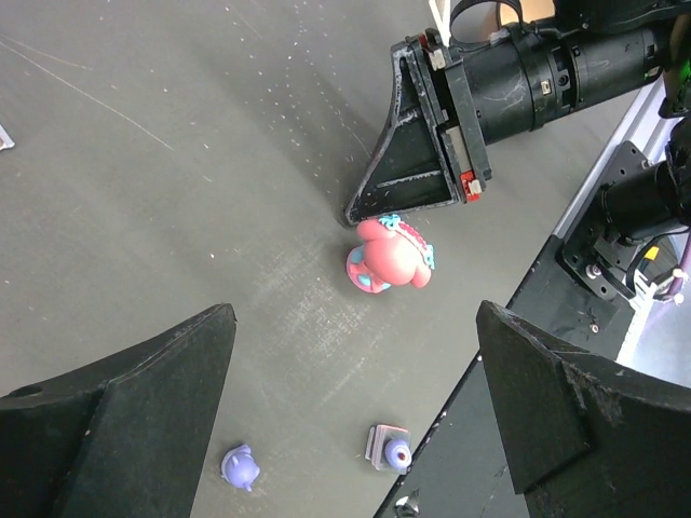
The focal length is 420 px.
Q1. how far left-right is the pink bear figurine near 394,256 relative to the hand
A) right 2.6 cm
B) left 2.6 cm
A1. A

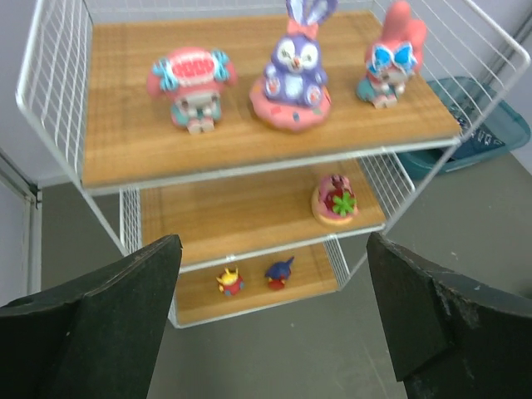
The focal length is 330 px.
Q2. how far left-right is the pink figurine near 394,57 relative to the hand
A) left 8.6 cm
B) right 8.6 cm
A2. B

